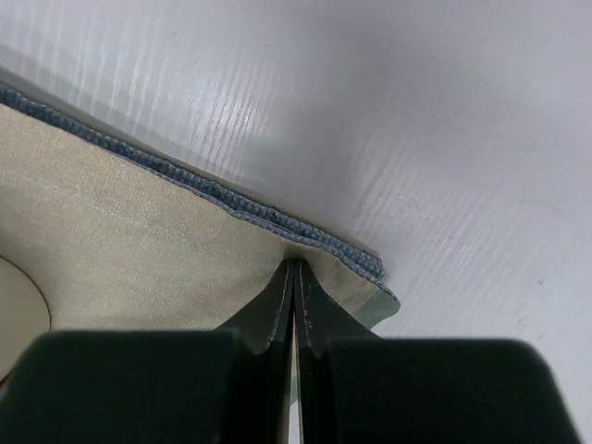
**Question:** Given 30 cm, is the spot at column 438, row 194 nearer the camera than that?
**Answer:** yep

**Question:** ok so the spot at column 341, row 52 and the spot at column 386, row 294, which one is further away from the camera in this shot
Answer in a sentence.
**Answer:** Of the two, the spot at column 341, row 52 and the spot at column 386, row 294, the farther is the spot at column 386, row 294.

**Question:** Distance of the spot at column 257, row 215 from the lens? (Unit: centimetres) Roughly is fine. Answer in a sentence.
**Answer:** The z-distance from the camera to the spot at column 257, row 215 is 14 cm.

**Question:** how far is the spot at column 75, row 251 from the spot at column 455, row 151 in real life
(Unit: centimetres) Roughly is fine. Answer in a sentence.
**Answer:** The estimated distance from the spot at column 75, row 251 to the spot at column 455, row 151 is 15 cm.

